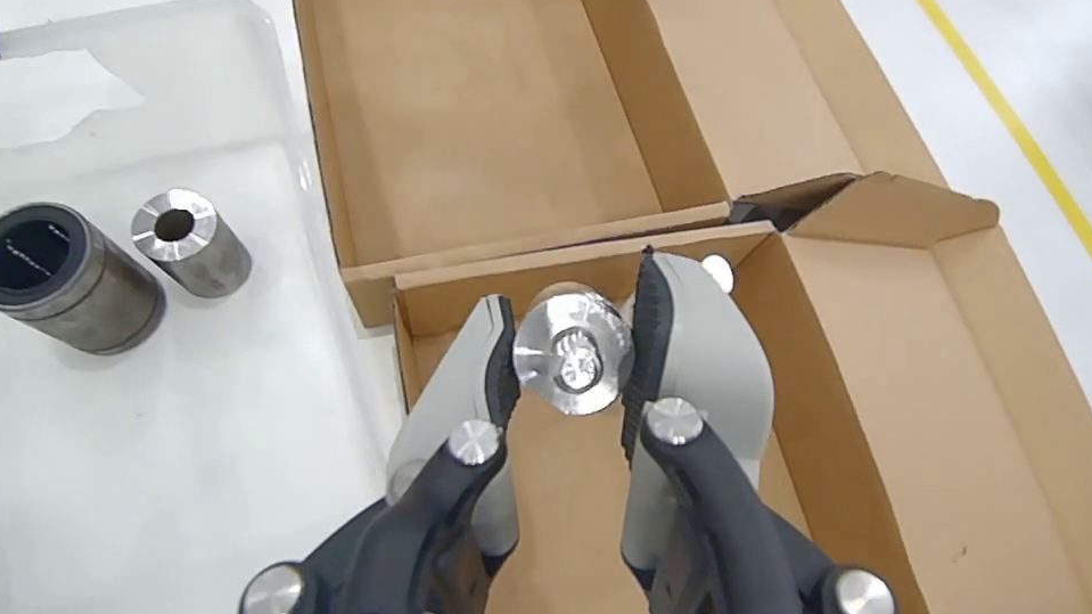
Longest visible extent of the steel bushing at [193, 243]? About 62 mm
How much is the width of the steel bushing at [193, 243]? About 37 mm
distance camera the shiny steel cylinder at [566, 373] About 115 mm
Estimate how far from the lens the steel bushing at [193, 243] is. About 259 mm
